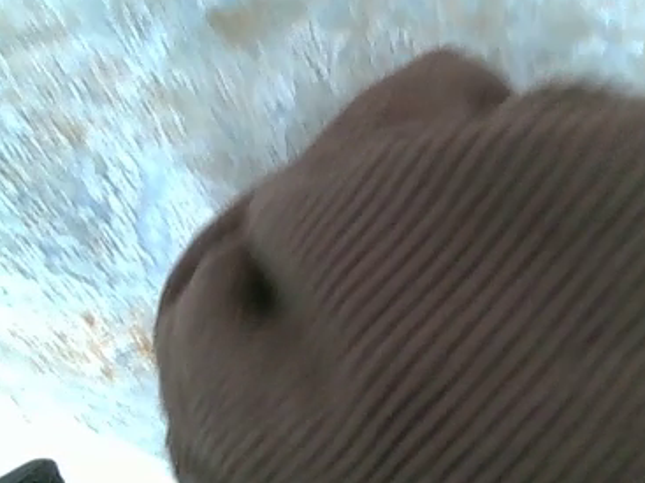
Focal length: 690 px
Q1. What's the depth to the surface at (280, 81)?
a: 60mm
b: 125mm
A1. b

Q2. If I'm looking through this camera, how far away is the surface at (637, 92)?
a: 33mm
b: 281mm
c: 67mm
d: 137mm
A2. d

Q3. Now determine: the surface at (449, 108) or the surface at (605, 366), which is farther from the camera?
a: the surface at (605, 366)
b: the surface at (449, 108)
A3. b

Q4. For the surface at (535, 418) and the surface at (7, 455), which is farther from the camera?
a: the surface at (7, 455)
b: the surface at (535, 418)
A4. a

Q5. From the camera, how far is the surface at (338, 30)?
a: 124mm
b: 67mm
c: 36mm
A5. a

Q6. Judging from the image, how far is the surface at (7, 455) from the surface at (535, 418)?
a: 107mm
b: 71mm
A6. a

